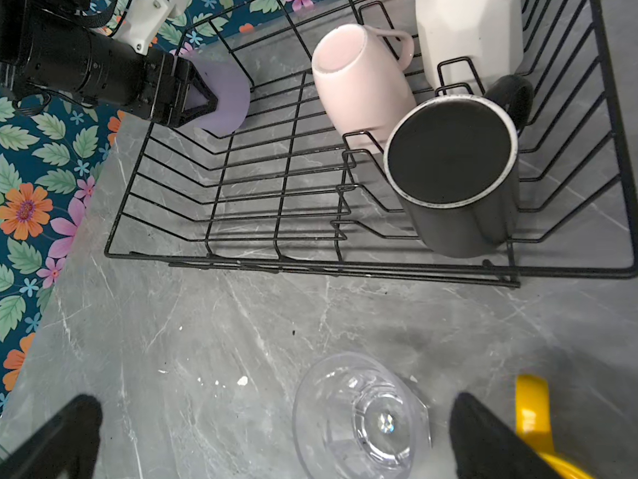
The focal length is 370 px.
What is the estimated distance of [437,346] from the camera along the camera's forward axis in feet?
1.097

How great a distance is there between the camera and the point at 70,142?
721mm

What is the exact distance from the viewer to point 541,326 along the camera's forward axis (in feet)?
1.012

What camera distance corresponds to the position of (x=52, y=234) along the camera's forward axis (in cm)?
70.3

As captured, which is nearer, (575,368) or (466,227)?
(466,227)

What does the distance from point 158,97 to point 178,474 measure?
0.370 metres

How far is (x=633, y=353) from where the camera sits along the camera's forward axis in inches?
11.11

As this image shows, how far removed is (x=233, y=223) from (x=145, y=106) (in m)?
0.187

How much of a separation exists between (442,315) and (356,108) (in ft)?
0.606

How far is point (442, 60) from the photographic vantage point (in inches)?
12.67

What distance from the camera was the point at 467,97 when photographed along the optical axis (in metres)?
0.254

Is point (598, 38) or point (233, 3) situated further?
point (233, 3)

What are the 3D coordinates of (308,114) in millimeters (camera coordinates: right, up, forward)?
(-15, 158, 483)

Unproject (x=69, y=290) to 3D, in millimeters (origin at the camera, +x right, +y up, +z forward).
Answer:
(-444, -85, 613)

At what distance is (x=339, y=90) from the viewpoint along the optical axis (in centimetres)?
31.8

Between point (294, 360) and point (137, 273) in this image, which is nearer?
point (294, 360)

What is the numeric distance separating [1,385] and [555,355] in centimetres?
85.7

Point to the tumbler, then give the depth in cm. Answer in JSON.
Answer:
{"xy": [230, 100], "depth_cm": 43.9}
